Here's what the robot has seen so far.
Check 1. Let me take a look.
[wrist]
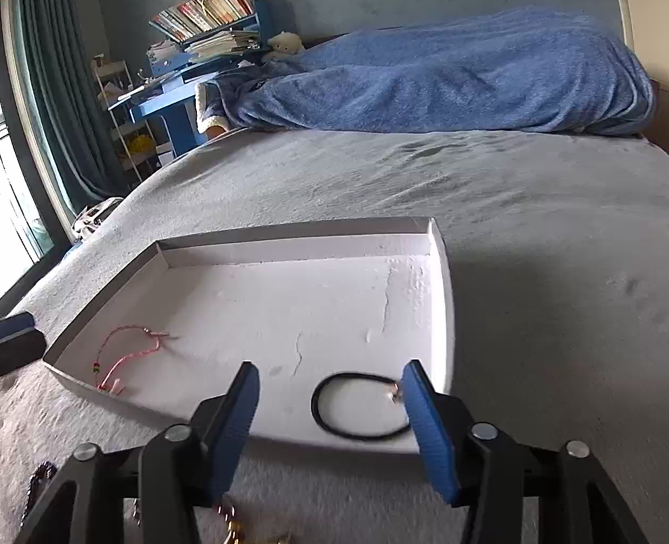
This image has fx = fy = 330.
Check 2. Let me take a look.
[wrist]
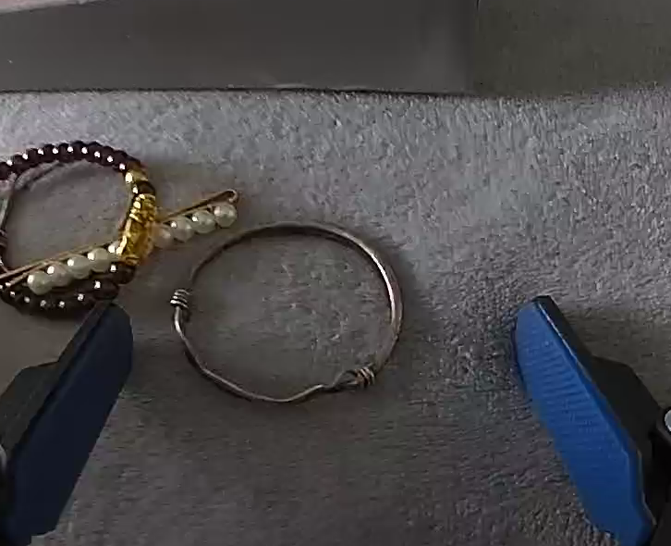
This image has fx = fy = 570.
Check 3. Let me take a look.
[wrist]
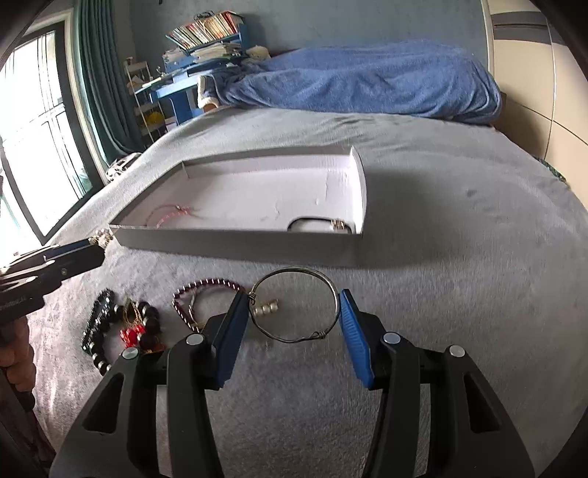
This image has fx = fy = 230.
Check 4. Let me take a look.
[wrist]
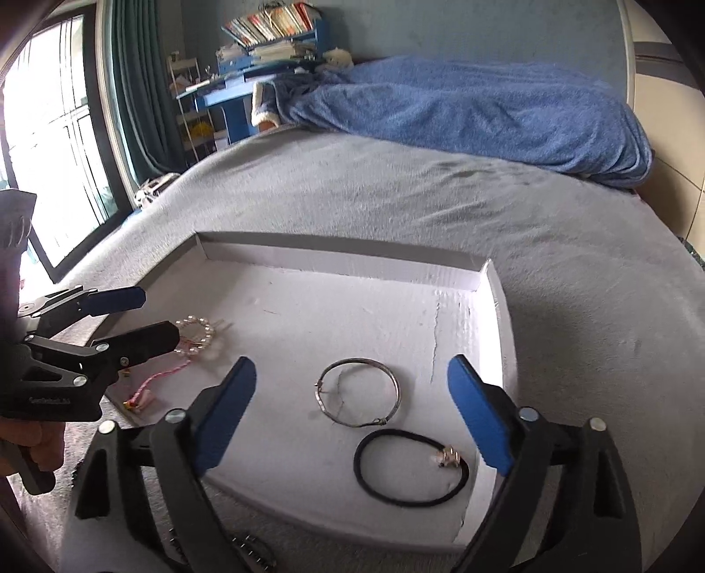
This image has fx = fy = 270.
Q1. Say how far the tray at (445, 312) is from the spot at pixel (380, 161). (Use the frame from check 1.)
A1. 40.4 cm

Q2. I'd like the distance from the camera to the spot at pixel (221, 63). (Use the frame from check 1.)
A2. 113.4 cm

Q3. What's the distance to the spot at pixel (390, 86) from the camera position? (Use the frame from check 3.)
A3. 68.5 cm

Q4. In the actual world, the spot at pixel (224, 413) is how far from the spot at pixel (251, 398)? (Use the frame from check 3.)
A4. 2.0 cm

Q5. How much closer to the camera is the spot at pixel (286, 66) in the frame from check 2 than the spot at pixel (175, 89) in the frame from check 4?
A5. 111.0 cm

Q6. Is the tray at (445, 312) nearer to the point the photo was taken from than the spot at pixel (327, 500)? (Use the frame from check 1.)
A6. no

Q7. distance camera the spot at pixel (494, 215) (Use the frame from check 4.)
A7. 32.1 cm

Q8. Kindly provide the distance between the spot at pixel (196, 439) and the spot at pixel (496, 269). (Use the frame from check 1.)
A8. 24.8 cm

